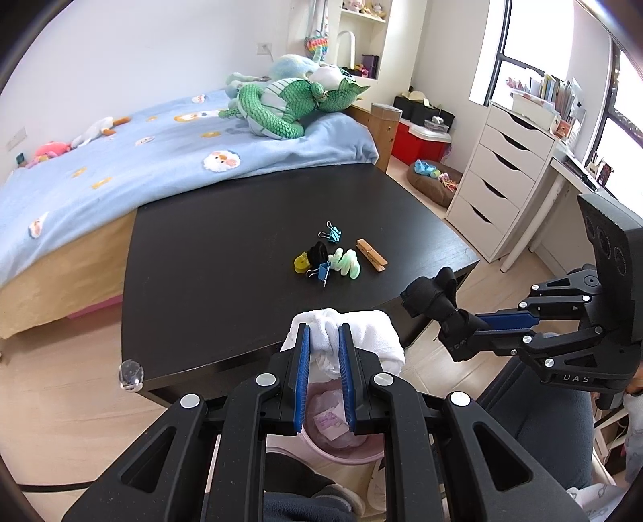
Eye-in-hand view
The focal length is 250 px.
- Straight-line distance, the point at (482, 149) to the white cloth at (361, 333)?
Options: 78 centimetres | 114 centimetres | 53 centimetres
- 114 centimetres
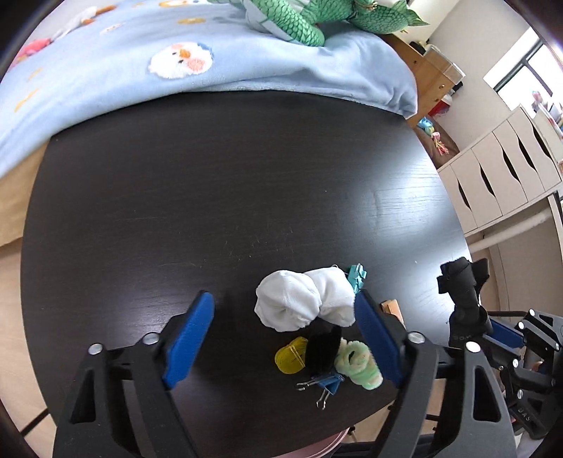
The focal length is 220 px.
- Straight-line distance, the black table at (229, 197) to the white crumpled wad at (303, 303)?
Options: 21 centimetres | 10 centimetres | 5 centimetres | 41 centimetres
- 10 centimetres
